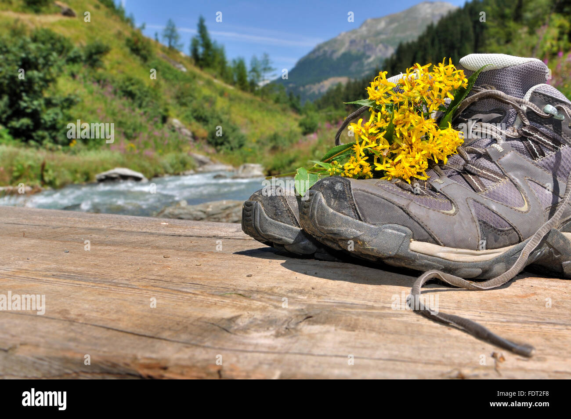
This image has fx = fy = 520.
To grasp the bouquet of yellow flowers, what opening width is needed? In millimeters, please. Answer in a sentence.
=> My estimate is 81 millimeters.
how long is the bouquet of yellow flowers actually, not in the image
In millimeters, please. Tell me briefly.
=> around 162 millimeters
